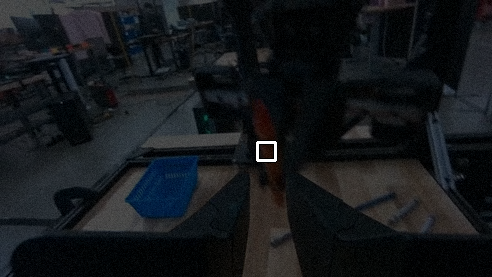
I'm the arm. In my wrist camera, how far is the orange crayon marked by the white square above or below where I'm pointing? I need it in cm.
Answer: 0.4 centimeters up
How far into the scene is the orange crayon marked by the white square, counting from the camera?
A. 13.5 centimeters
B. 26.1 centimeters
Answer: A.
